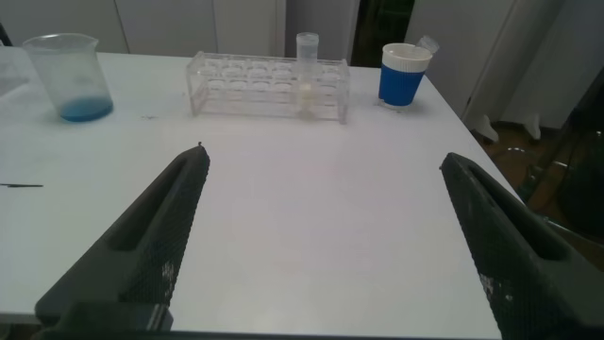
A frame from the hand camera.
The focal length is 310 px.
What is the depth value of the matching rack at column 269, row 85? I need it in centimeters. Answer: approximately 47 centimeters
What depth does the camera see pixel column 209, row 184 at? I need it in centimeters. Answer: approximately 36 centimeters
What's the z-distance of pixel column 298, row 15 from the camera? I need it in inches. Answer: approximately 48 inches
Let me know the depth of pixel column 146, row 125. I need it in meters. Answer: approximately 0.45 meters
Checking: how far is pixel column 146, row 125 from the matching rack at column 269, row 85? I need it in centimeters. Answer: approximately 19 centimeters
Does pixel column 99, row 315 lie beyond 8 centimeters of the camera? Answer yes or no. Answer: no
